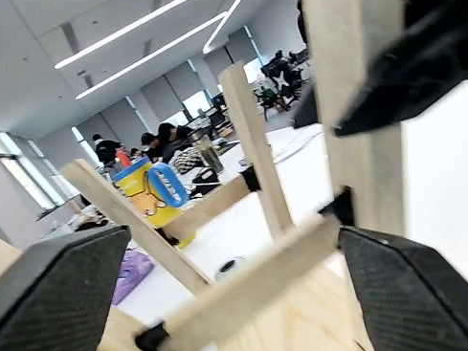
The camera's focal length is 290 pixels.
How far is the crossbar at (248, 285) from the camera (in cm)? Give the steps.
Real size ~ 2.8 cm
Edge pixels: (236, 268), (264, 308)
Size in pixels = sqrt((264 - 236)**2 + (308 - 268)**2) = 49 px
Distance from the camera = focal length * real size / size in pixels = 290 * 2.8 / 49 = 16.6 cm
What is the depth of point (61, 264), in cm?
6.3
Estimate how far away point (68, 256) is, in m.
0.065
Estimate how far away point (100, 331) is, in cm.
8.3
